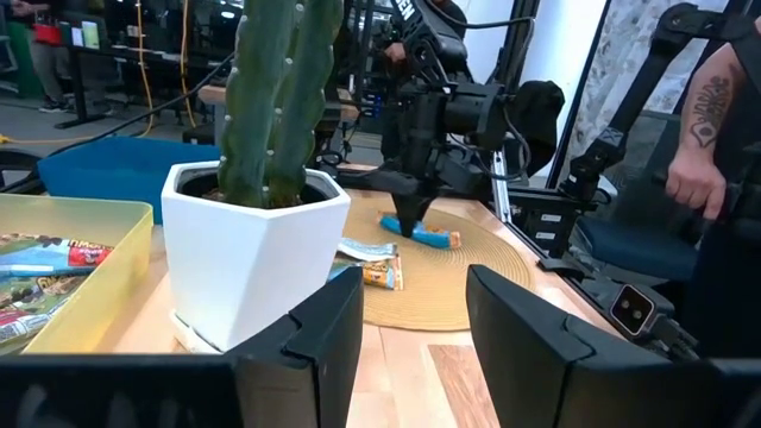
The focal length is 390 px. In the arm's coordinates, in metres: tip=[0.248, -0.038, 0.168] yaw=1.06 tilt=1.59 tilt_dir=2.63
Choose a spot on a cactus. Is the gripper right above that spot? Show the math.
Cactus: pixel (289, 27)
Going straight down, the gripper lands: below the picture
Offset right in the picture ≈ -0.083 m
Offset up in the picture ≈ 0.171 m
Picture right, in the arm's axes = (cos(yaw), sin(yaw)) = (cos(1.06), sin(1.06)) = (0.489, 0.872)
Picture up, in the arm's axes = (-sin(yaw), cos(yaw)) = (-0.872, 0.489)
Move = offset right × picture right + offset up × picture up = -0.083 × (0.489, 0.872) + 0.171 × (-0.872, 0.489) = (-0.190, 0.011) m
Goal = tip + move = (0.248, -0.038) + (-0.190, 0.011) = (0.058, -0.027) m
Length of the move = √((-0.190)² + 0.011²) = 0.190 m
Lined up (within 0.02 m)? 0.190 ≥ 0.02, so no
